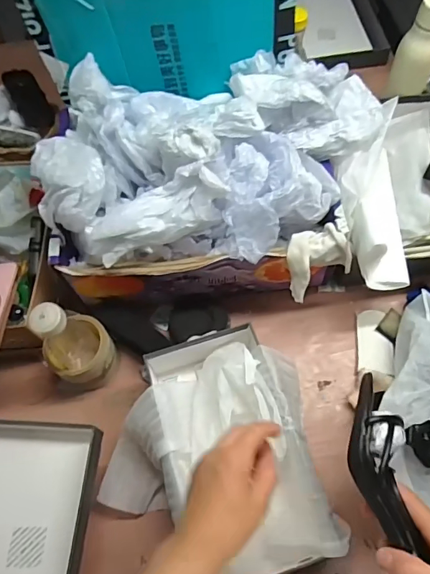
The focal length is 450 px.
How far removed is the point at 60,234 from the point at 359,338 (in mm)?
460

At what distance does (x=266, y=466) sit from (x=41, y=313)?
0.307m

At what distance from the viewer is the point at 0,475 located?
0.540m

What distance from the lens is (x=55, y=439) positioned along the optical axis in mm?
575

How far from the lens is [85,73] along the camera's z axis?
633 millimetres

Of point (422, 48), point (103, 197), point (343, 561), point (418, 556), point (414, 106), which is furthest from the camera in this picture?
point (414, 106)

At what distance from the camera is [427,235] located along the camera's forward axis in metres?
0.651

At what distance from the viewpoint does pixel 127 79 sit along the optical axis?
0.678 m

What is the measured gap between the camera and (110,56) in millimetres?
650

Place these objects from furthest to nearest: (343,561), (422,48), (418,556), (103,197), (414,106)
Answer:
1. (414,106)
2. (422,48)
3. (103,197)
4. (343,561)
5. (418,556)

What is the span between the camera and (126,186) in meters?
0.641

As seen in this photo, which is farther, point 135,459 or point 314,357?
point 314,357

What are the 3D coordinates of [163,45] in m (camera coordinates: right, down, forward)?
(-0.071, -0.335, 0.637)

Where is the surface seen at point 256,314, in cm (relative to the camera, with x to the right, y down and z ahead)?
(6.8, 4.5, 72.9)

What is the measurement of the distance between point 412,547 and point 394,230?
42.5 cm

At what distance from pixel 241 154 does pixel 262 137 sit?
4.3 centimetres

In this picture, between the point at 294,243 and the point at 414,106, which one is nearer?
the point at 294,243

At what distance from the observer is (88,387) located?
661mm

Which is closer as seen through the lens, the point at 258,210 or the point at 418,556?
the point at 418,556

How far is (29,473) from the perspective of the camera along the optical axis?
54.4cm

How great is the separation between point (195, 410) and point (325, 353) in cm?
22.3

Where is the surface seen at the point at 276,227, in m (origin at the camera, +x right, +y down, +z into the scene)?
(0.075, -0.072, 0.544)

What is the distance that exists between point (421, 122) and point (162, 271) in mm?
461
